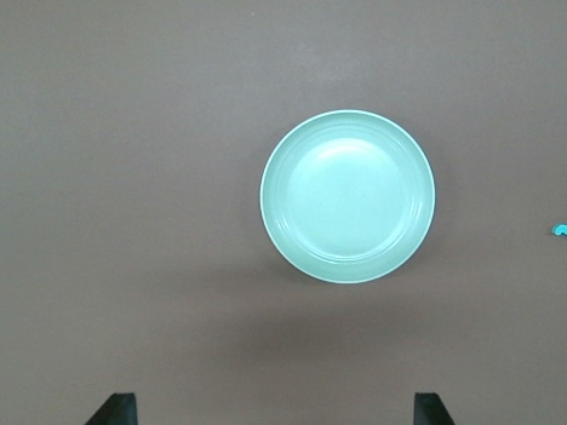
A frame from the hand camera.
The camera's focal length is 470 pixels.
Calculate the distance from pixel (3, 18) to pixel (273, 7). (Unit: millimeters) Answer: 308
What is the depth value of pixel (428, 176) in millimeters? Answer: 520
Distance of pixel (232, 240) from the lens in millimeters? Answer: 567
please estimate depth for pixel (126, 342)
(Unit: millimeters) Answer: 590
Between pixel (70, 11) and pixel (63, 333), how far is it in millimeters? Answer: 384
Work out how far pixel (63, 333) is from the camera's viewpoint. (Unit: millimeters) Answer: 594
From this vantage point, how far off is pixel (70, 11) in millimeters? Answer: 547
